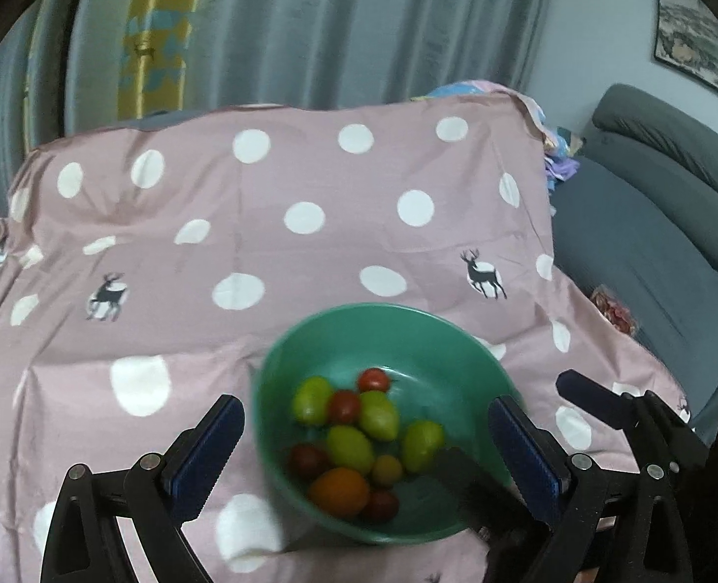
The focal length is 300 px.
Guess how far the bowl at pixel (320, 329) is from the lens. 259 mm.
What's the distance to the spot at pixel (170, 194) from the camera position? 455 mm.
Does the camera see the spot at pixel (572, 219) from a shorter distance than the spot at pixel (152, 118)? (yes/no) No.
